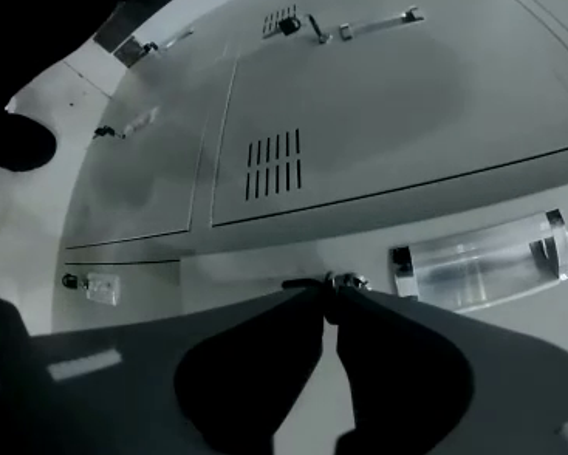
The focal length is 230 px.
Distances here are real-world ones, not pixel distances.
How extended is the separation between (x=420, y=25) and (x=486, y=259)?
0.270 m

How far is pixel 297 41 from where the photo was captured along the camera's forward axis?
0.852 ft

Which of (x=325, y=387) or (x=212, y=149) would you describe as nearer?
(x=325, y=387)

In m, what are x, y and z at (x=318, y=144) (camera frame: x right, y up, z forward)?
(0.031, 0.079, 0.212)

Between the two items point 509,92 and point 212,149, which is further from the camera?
point 212,149

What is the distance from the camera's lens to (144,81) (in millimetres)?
471

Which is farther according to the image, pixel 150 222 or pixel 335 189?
pixel 150 222

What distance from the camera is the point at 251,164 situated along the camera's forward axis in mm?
244

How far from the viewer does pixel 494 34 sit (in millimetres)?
133

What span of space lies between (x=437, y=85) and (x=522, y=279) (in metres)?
0.187

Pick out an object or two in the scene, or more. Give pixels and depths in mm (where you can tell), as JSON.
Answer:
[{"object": "handle", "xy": [479, 257], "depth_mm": 136}, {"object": "lock key", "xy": [339, 282]}]

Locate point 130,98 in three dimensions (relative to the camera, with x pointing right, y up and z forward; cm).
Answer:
(-38.2, 28.6, 47.7)

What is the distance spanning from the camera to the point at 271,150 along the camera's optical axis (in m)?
0.235

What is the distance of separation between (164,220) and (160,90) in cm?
29.6

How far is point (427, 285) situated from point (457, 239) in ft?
0.137

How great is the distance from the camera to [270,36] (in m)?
0.291

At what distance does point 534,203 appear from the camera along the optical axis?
4.56 inches

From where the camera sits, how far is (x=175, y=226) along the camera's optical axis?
10.98 inches
